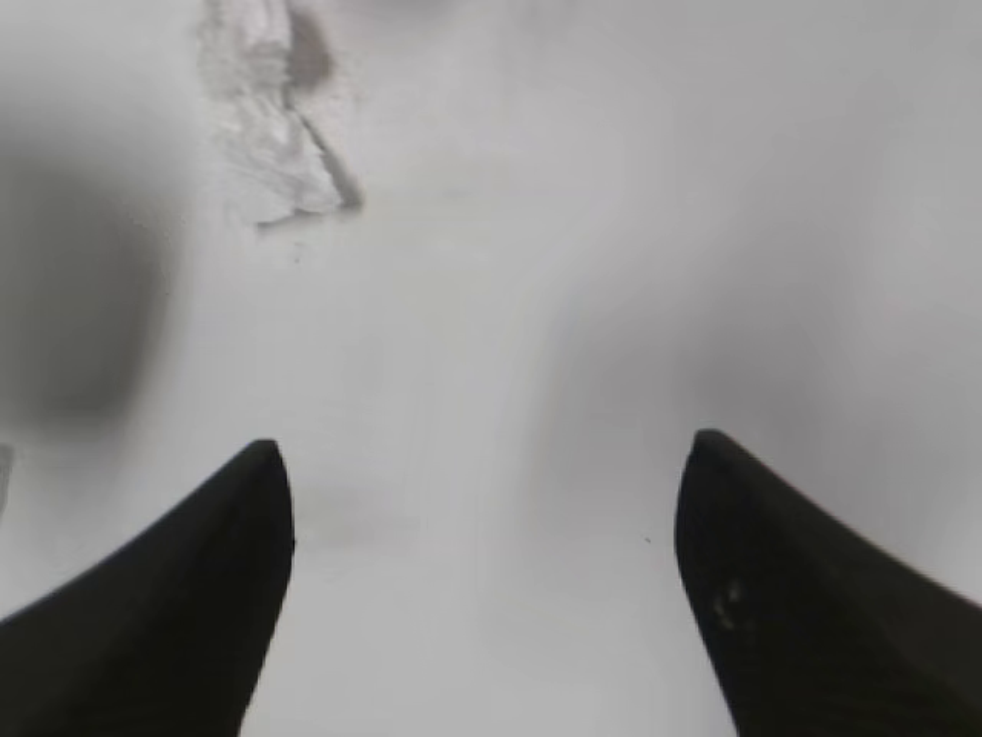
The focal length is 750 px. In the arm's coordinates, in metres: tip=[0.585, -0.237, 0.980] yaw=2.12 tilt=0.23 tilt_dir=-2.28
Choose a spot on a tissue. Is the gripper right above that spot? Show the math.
Tissue: at (278, 177)
Spot straight below the gripper: (511, 305)
Gap right in the image ≈ -0.086 m
Gap up in the image ≈ 0.051 m
Image right, in the arm's axes = (cos(yaw), sin(yaw)) = (cos(2.12), sin(2.12)) = (-0.522, 0.853)
Image up, in the arm's axes = (-sin(yaw), cos(yaw)) = (-0.853, -0.522)
Move = gap right * image right + gap up * image up = -0.086 * (-0.522, 0.853) + 0.051 * (-0.853, -0.522) = (0.001, -0.100) m
Target = tip + move = (0.585, -0.237) + (0.001, -0.100) = (0.586, -0.337) m
Length of the move = sqrt(0.001^2 + (-0.100)^2) = 0.100 m
Lined up (within 0.02 m)? 0.100 >= 0.02, so no
